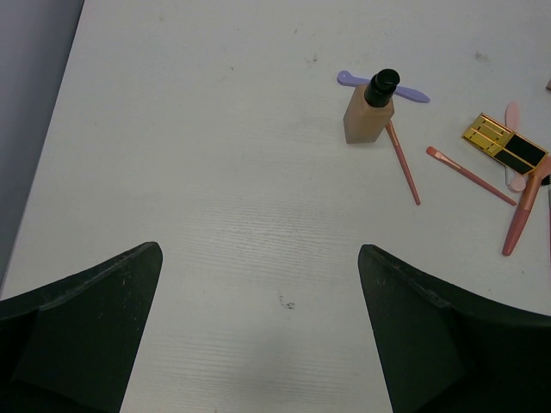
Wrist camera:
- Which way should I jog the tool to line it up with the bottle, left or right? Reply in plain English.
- Right for the bottle.
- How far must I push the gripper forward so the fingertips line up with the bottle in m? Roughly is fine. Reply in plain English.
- About 0.17 metres.
